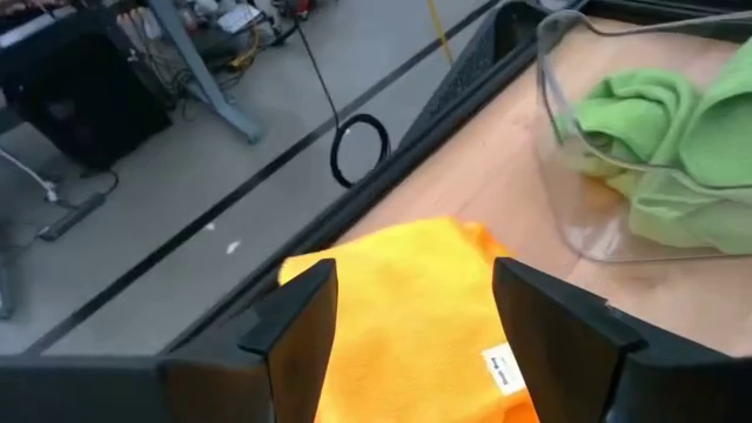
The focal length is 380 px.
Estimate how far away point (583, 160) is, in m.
0.300
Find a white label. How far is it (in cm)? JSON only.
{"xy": [499, 357], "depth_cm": 21.7}
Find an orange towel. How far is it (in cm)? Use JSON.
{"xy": [411, 370], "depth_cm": 20.5}
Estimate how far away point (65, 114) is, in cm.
171.3
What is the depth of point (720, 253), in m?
0.266
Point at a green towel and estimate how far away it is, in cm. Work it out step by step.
Position in the image: (662, 123)
Opposite edges: (662, 71), (662, 243)
Size in the image = 243 - 71 = 172 px
Real size ~ 12.7 cm
Depth = focal length * real size / size in the image = 380 * 12.7 / 172 = 28.1 cm
